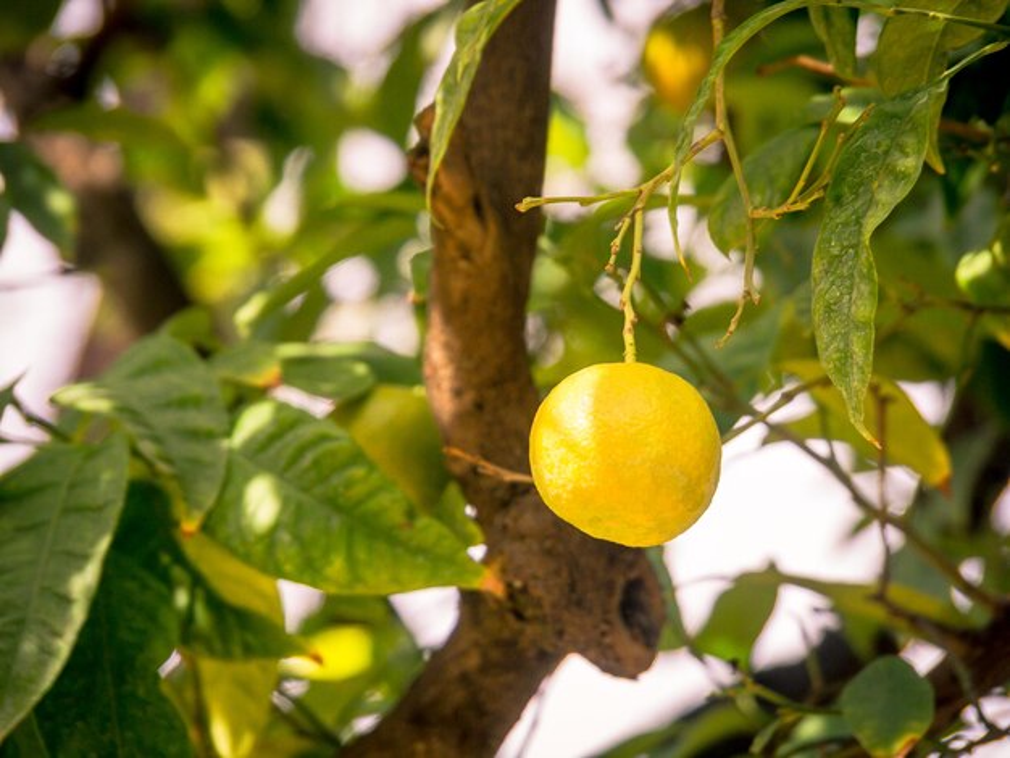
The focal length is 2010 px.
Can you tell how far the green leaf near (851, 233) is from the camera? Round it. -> Around 65 cm
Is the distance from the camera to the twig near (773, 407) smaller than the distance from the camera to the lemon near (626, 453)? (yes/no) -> No
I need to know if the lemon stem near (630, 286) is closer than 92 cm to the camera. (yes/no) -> Yes
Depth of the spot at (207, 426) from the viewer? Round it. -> Around 85 cm
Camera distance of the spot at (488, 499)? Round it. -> Around 86 cm
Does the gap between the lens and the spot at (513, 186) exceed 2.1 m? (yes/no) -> No
